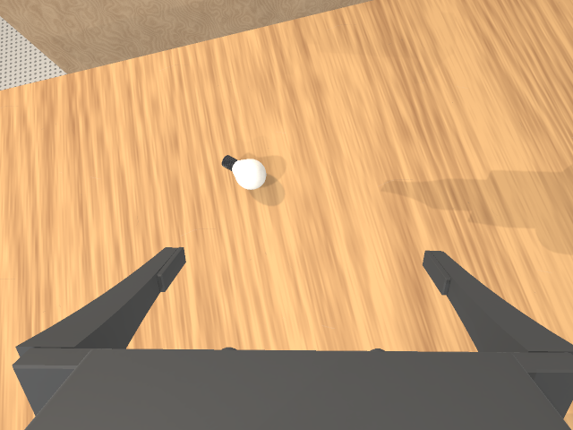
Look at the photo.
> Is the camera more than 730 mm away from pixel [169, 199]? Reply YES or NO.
NO
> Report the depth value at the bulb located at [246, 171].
265 mm
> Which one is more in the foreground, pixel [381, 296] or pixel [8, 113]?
pixel [381, 296]
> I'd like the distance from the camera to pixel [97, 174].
315 mm
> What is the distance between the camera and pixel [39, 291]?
290 mm
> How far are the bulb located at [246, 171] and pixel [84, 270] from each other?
171 mm
